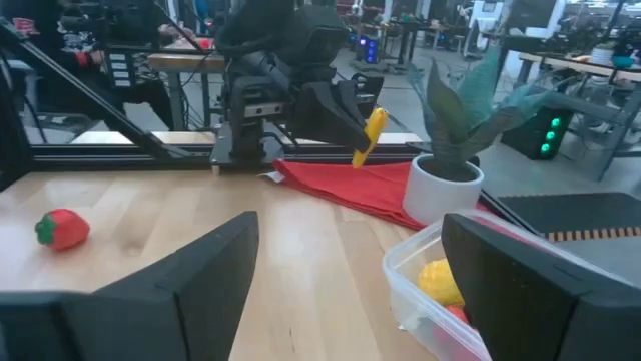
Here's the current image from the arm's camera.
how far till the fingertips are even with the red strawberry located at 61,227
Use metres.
About 0.215 m
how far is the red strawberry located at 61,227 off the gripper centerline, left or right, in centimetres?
Left 29.5 cm
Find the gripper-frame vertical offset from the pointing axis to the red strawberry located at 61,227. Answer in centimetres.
Down 12.1 cm
